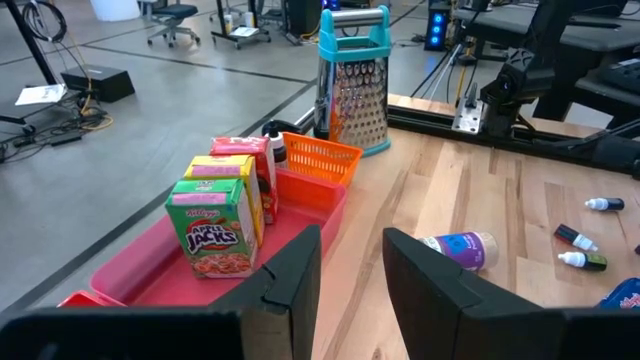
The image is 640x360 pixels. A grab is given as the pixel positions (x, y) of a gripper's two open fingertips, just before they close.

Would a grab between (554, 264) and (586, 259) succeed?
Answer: No

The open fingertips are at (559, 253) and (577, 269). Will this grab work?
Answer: No

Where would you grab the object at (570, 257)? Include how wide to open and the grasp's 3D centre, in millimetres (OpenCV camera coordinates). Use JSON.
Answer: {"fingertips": [[571, 249], [595, 282]], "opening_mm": 50, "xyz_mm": [328, 103, 404]}

